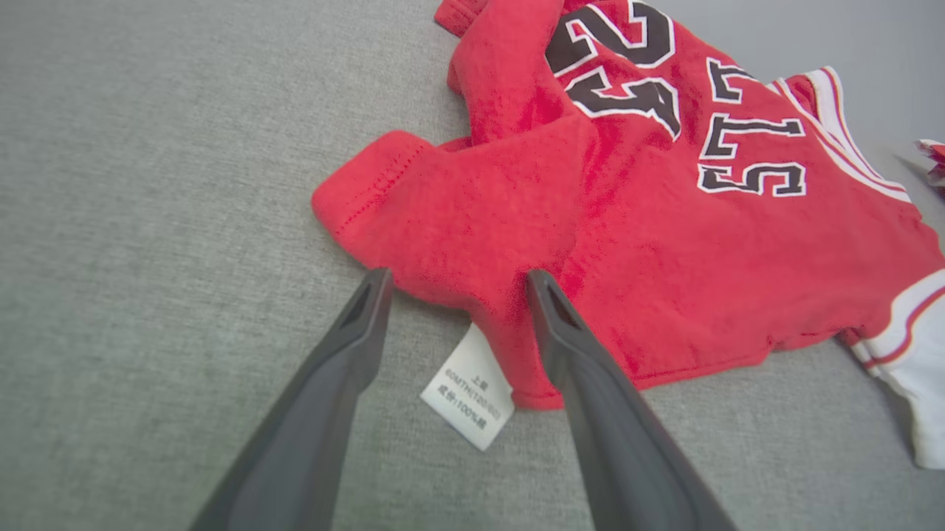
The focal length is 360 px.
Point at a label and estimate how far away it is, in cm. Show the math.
Location: (468, 388)
Endpoints: (444, 363), (513, 413)
Span in the image = √((513 − 444)² + (413 − 363)²) = 85 px
True span ≈ 2.8 cm
Depth = focal length × true span / span in the image = 360 × 2.8 / 85 = 11.9 cm
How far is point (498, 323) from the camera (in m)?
0.116
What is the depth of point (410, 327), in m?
0.122
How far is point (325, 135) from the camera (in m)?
0.155
